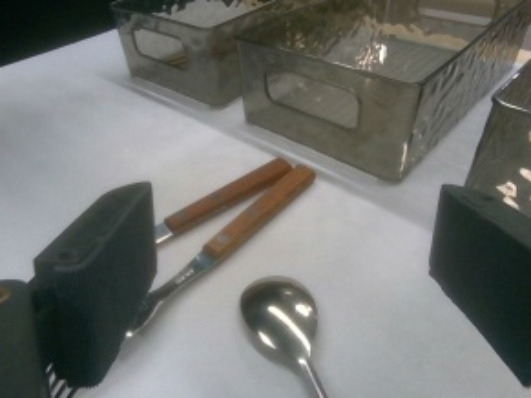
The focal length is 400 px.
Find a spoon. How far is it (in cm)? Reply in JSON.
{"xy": [278, 302], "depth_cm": 20.4}
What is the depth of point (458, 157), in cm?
29.6
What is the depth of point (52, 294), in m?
0.063
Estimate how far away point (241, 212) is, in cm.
25.2
